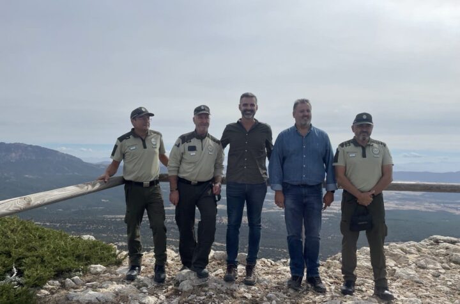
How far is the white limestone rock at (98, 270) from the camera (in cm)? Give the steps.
Endpoints: (88, 269), (106, 268)
True size ≈ 32.3 cm
Apparent size = √((106 − 88)² + (269 − 268)²) = 18 px
Focal length ≈ 340 px
Depth = focal length × true size ÷ apparent size = 340 × 32.3 ÷ 18 = 610.1 cm
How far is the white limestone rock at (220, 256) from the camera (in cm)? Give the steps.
Endpoints: (213, 256), (226, 256)
True size ≈ 27.6 cm
Apparent size = 226 − 213 = 13 px
Depth = focal length × true size ÷ apparent size = 340 × 27.6 ÷ 13 = 721.8 cm
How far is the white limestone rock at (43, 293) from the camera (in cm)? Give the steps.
Endpoints: (36, 295), (49, 292)
True size ≈ 20.9 cm
Apparent size = √((49 − 36)² + (295 − 292)²) = 13 px
Depth = focal length × true size ÷ apparent size = 340 × 20.9 ÷ 13 = 546.6 cm
